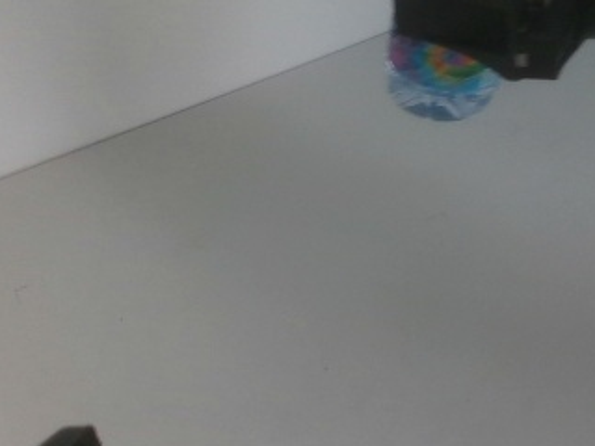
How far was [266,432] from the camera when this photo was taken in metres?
0.446

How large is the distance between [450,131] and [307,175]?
4.38 inches

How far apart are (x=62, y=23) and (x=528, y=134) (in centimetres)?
32.7

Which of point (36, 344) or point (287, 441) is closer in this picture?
point (287, 441)

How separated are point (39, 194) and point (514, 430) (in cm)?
37.1

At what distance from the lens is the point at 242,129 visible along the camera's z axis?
64.2cm

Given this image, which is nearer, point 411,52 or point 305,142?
point 411,52

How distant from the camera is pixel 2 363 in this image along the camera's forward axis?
0.502 metres

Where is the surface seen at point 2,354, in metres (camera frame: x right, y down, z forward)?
(-0.174, 0.078, 0.507)

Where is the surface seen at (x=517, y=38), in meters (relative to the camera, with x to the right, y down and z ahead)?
(0.094, -0.079, 0.359)

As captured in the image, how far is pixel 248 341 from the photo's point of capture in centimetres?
49.2

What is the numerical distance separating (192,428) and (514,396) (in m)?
0.174

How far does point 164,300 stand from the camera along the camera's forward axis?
0.523 meters

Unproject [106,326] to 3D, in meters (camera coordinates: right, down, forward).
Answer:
(-0.115, 0.063, 0.513)

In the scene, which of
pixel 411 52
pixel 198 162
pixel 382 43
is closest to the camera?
pixel 411 52

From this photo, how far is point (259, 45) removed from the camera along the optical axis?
25.98 inches

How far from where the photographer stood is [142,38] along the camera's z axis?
608 mm

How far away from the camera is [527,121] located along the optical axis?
1.995 ft

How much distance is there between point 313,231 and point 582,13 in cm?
24.0

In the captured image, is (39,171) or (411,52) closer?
(411,52)

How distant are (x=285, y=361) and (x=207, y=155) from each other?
0.666ft

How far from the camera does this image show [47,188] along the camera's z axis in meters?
0.615

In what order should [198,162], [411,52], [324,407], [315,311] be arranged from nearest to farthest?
1. [411,52]
2. [324,407]
3. [315,311]
4. [198,162]
